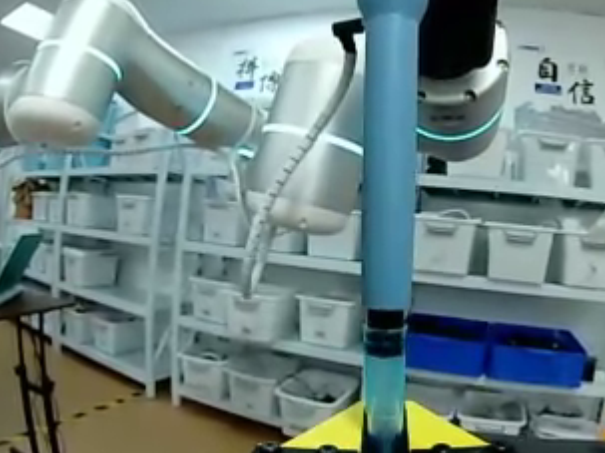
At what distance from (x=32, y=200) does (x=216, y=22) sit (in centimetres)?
218.3

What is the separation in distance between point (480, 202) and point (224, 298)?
141.1 cm

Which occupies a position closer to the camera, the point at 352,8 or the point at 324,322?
the point at 324,322

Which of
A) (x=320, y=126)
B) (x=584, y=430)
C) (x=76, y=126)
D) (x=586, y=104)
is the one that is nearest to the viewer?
(x=320, y=126)

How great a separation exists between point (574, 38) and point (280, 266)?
89.24 inches

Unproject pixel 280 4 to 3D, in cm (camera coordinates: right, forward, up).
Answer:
(-21.8, 269.8, 155.9)

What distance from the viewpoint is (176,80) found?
1.789 feet

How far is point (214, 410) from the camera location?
2276mm

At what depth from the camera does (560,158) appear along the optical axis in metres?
1.533

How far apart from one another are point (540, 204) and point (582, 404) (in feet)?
3.644

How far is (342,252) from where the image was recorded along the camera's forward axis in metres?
1.950

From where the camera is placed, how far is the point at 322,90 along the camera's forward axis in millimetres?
354

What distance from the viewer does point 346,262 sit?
188.2cm

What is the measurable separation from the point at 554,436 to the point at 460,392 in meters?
0.559

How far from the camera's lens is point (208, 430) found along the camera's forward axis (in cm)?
200.8

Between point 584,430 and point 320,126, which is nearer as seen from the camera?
point 320,126

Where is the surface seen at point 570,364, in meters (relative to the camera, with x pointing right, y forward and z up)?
(1.053, 1.373, -0.553)

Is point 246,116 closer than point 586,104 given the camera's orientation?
Yes

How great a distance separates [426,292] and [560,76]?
4.896 ft

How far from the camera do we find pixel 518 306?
1999 mm

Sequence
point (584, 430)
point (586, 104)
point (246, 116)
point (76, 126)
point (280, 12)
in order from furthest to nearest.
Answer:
point (280, 12)
point (586, 104)
point (584, 430)
point (246, 116)
point (76, 126)

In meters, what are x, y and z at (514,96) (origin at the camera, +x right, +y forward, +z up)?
(1.166, 2.098, 0.764)

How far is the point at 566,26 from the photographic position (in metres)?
1.977
